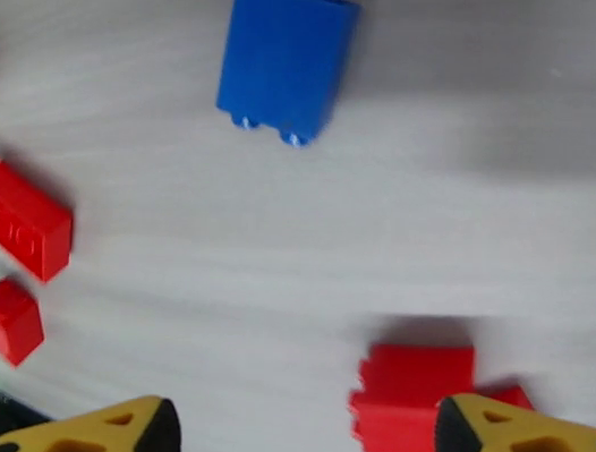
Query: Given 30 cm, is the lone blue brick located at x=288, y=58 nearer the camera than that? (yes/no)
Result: Yes.
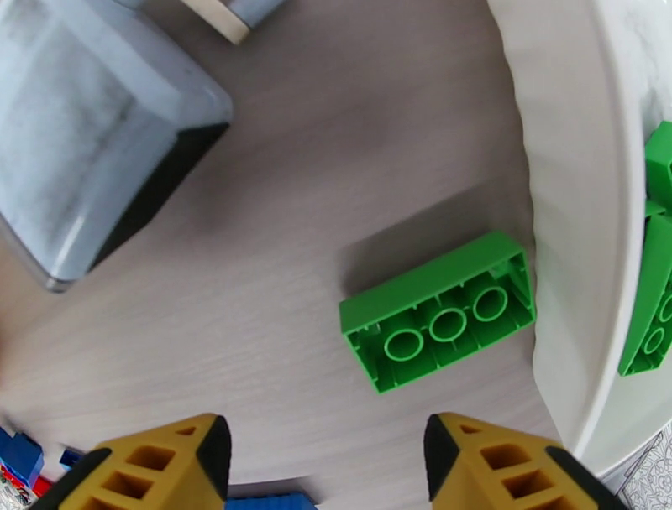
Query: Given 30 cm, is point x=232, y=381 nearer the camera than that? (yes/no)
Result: Yes.
